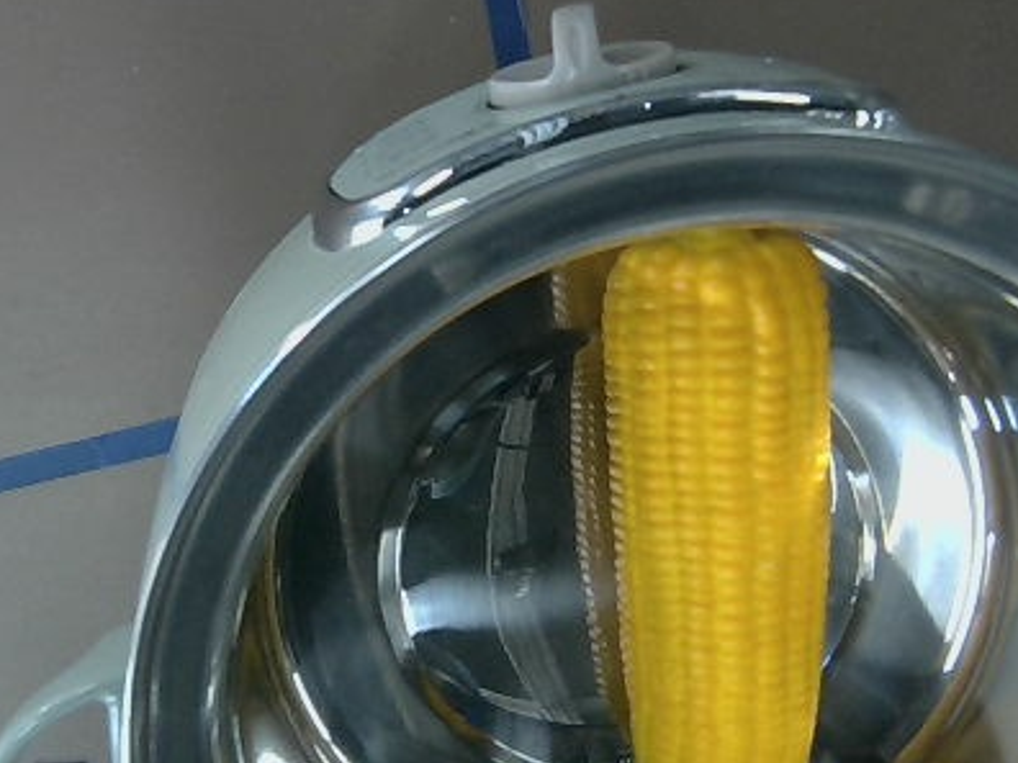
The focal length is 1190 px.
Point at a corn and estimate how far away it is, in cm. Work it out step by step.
Location: (723, 561)
Edge pixels: (618, 585), (829, 580)
Apparent size = sqrt((829 - 618)**2 + (585 - 580)**2) = 211 px
Physical size ~ 4.5 cm
Distance from the camera = focal length * physical size / apparent size = 1190 * 4.5 / 211 = 25.4 cm
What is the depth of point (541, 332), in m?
0.28
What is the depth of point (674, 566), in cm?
26.1
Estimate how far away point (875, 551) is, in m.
0.29
